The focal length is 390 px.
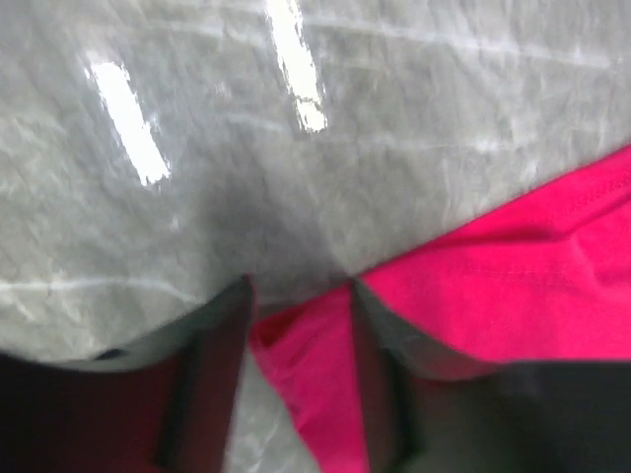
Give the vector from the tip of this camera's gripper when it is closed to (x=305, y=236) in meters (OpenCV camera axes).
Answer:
(0.002, -0.018, 0.001)

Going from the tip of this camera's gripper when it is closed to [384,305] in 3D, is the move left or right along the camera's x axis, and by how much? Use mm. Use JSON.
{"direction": "right", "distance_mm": 26}

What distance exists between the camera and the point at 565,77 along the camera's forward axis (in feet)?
0.486

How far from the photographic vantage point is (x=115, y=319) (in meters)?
0.147

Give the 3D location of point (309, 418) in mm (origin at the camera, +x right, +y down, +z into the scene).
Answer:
(-2, 82, 175)

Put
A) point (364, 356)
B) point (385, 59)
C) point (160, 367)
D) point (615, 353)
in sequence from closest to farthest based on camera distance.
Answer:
1. point (160, 367)
2. point (364, 356)
3. point (385, 59)
4. point (615, 353)

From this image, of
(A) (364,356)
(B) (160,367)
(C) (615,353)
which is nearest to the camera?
(B) (160,367)

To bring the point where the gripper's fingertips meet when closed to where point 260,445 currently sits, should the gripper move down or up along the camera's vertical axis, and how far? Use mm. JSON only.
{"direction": "down", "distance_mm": 79}

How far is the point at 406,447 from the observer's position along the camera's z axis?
0.066 meters

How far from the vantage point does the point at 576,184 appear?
16.2cm

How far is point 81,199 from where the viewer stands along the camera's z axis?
132mm

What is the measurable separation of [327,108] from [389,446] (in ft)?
0.353

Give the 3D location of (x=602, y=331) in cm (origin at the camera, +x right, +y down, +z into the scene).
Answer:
(14.4, 4.6, 19.0)

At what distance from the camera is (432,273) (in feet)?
0.532

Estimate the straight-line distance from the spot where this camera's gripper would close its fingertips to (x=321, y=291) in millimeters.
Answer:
14

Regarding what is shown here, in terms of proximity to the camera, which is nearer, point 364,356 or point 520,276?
point 364,356

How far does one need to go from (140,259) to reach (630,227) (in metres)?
0.208

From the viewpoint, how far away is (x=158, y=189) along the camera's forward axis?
0.135 meters

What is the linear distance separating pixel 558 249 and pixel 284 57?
0.136 metres

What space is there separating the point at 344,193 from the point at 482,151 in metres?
0.058

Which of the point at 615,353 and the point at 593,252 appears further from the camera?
the point at 615,353

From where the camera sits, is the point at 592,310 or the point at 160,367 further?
the point at 592,310

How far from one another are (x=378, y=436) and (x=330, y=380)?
9.0 cm

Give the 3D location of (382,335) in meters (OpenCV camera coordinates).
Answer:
(0.016, 0.022, 0.089)

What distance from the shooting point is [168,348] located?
7.9cm

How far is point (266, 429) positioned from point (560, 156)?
174 millimetres

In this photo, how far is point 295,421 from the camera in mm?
176
